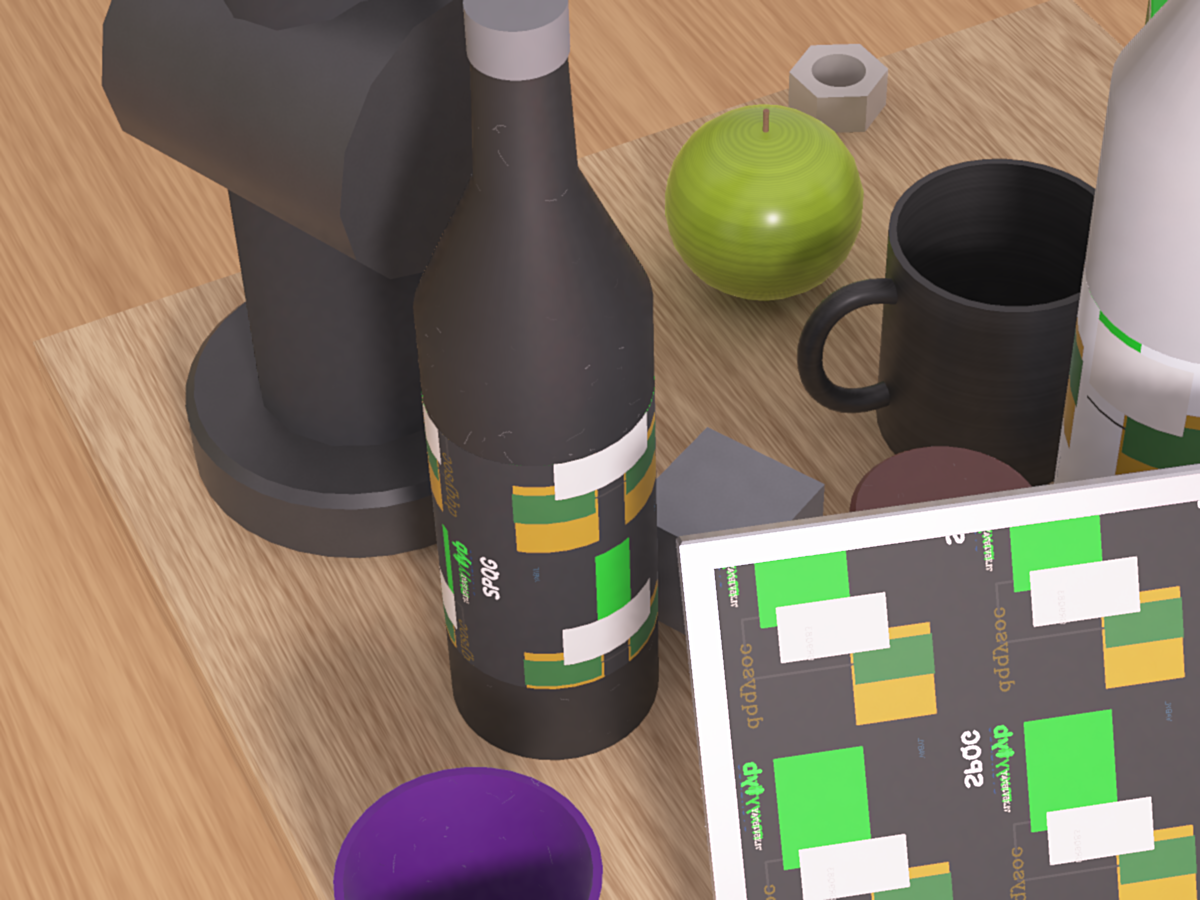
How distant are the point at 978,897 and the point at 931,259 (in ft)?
1.043

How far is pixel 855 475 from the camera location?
3.387ft

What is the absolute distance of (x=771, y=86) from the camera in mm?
2295

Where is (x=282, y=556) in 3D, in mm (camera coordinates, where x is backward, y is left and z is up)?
(-1010, 122, -41)

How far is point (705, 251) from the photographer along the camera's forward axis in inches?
42.05

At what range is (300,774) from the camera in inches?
36.83

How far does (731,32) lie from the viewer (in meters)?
2.351

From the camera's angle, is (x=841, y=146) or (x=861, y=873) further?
(x=841, y=146)

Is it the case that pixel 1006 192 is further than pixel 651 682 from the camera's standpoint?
Yes

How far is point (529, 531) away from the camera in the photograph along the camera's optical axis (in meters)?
0.852

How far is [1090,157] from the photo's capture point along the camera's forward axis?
3.826ft

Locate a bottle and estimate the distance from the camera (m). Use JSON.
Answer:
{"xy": [539, 416], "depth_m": 0.815}

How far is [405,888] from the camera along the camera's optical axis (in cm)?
84.7

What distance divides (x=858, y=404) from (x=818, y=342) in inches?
1.65

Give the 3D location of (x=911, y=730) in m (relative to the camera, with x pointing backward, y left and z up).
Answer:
(-0.789, -0.093, -0.084)

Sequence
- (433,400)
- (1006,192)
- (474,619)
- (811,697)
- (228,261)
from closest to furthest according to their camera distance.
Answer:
(811,697) < (433,400) < (474,619) < (1006,192) < (228,261)

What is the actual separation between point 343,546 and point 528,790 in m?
0.198

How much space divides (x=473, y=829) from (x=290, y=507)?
191 millimetres
